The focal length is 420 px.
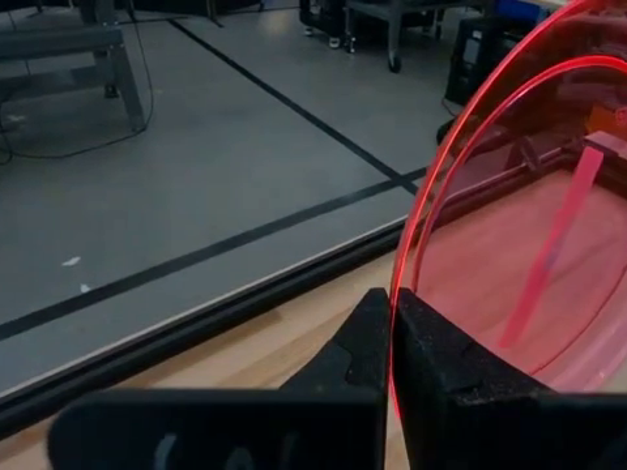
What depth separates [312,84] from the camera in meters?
3.354

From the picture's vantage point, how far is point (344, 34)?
13.207ft

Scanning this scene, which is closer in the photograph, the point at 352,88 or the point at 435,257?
the point at 435,257

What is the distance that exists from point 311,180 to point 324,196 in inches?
6.31

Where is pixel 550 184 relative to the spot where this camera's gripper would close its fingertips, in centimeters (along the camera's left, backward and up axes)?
(-6.1, -3.2, 3.8)

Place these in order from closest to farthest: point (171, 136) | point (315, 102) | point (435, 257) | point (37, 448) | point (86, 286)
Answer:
1. point (435, 257)
2. point (37, 448)
3. point (86, 286)
4. point (171, 136)
5. point (315, 102)

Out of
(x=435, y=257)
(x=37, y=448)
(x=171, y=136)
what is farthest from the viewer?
(x=171, y=136)

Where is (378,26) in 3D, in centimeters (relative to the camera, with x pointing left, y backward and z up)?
(-62.3, -400.5, 198.7)

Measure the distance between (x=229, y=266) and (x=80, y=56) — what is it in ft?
7.219

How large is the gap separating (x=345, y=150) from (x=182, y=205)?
989 mm

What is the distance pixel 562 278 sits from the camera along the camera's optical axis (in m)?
0.157

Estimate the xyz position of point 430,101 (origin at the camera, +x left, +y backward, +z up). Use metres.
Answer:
(-0.885, -3.131, 1.010)

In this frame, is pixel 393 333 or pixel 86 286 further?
pixel 86 286

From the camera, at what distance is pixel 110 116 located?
2.773 metres

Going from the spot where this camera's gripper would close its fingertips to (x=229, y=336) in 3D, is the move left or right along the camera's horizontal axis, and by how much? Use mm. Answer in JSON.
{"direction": "left", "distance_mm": 93}

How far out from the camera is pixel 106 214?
1.969 meters

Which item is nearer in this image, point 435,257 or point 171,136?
point 435,257

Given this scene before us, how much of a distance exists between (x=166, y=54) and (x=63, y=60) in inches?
42.06

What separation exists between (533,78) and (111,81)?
313.6 cm

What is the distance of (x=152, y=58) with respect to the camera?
145.84 inches

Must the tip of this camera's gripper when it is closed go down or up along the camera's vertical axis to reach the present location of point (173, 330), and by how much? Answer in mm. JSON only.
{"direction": "down", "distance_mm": 59}

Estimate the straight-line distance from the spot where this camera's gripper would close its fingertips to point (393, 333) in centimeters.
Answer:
1.9

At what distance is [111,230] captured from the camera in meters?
1.884

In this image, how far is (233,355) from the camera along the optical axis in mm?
359

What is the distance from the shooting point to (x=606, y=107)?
0.135 m

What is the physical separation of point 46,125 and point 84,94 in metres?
0.503

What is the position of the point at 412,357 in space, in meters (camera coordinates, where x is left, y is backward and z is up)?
(-0.019, -0.078, -0.023)
